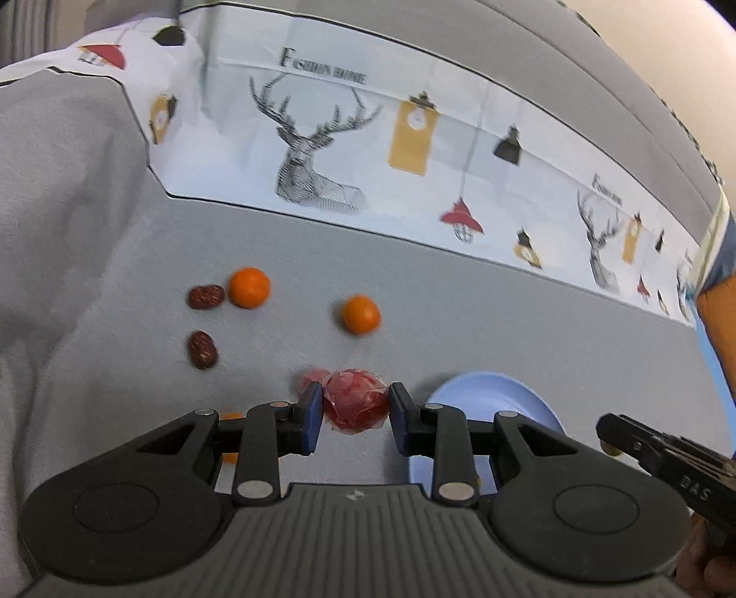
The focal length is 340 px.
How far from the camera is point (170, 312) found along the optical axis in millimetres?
271

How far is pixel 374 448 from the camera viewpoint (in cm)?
26.5

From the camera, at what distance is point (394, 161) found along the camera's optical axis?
18.51 inches

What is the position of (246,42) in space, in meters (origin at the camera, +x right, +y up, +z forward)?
(-0.154, 0.365, 0.348)

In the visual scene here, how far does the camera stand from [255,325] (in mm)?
297

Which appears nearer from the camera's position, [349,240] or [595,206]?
[349,240]

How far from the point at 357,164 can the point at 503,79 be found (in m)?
0.295

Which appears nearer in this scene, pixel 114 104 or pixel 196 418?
pixel 196 418

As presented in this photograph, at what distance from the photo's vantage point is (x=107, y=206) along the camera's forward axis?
24.7 cm

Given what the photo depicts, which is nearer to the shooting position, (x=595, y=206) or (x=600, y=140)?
(x=600, y=140)

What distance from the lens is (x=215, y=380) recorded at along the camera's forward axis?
0.253 m

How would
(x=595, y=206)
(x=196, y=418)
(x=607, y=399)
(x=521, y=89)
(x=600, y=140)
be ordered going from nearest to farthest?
1. (x=196, y=418)
2. (x=607, y=399)
3. (x=521, y=89)
4. (x=600, y=140)
5. (x=595, y=206)

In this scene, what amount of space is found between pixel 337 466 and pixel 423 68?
52.5 centimetres

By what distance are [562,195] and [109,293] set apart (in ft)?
2.360

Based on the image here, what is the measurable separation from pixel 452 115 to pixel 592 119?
1.045 ft

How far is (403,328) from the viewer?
35.5 centimetres

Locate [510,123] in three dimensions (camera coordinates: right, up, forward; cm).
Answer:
(25.7, 30.7, 47.3)

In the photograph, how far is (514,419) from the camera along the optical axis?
9.2 centimetres

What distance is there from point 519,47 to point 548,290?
0.420 metres

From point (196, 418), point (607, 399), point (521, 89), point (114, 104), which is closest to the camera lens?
point (196, 418)

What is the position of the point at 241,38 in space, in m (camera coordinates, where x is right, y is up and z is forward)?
(-0.161, 0.370, 0.342)

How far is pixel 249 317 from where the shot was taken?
299 millimetres

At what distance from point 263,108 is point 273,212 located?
0.557 feet
